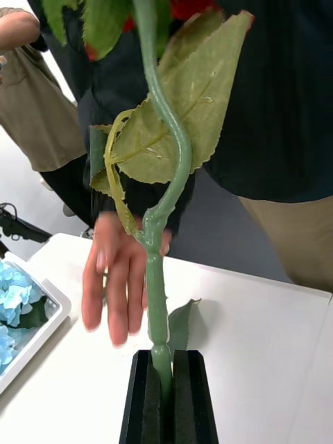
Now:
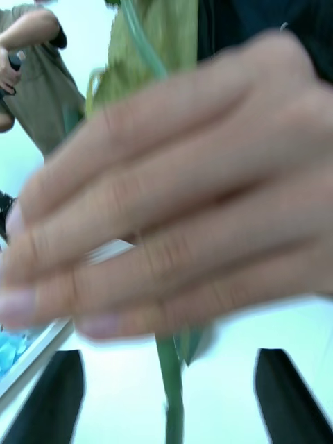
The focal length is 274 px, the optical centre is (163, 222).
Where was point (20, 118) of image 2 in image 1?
[4, 123]
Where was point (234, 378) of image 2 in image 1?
[225, 378]
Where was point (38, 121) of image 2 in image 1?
[22, 126]
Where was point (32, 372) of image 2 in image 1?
[20, 383]
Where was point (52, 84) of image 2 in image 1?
[35, 88]
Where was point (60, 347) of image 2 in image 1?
[49, 355]
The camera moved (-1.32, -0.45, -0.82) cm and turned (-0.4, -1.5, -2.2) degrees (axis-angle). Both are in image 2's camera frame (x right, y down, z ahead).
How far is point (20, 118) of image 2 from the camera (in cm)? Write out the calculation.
Match in image 1: (4, 123)
Lens distortion: small
Without the rotation = (4, 123) rotated by (0.4, 1.5, 2.2) degrees = (17, 116)
Parallax in x = 17 - 20 = -3 px, too small to triangulate
Estimated depth: about 127.7 cm
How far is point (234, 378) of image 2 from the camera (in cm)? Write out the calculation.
Match in image 1: (225, 378)
Lens distortion: small
Without the rotation = (225, 378) rotated by (0.4, 1.5, 2.2) degrees = (226, 379)
Parallax in x = 226 - 234 = -8 px, too small to triangulate
Estimated depth: about 35.9 cm
